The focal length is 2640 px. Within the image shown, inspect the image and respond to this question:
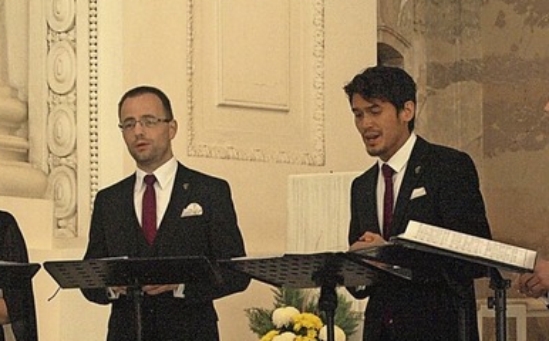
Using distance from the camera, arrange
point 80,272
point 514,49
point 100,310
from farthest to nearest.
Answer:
1. point 514,49
2. point 100,310
3. point 80,272

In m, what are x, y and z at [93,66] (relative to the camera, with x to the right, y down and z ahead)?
(-1.04, -0.60, 15.14)

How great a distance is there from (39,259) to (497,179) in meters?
8.82

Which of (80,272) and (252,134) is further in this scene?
(252,134)

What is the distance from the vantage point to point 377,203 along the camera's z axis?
30.2 feet

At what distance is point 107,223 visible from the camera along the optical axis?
10008 mm

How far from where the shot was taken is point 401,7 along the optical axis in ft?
71.1

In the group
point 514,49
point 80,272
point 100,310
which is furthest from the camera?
point 514,49

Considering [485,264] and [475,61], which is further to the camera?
[475,61]

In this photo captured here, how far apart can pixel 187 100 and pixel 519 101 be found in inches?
300

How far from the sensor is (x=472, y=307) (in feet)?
27.5

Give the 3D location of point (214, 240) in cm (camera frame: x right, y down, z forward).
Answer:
(-23, 26, 988)

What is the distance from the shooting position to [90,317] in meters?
14.5

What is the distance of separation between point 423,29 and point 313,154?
575 centimetres

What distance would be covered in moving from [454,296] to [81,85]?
24.5ft

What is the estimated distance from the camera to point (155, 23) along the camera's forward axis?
15351 mm

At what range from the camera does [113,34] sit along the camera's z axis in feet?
49.5

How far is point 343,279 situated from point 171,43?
23.3 ft

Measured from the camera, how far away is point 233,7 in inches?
634

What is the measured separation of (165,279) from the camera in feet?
29.0

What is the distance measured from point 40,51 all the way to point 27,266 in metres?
6.37

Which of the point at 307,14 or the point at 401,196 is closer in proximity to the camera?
the point at 401,196

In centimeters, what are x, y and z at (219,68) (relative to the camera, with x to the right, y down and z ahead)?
(-33, -61, 1590)
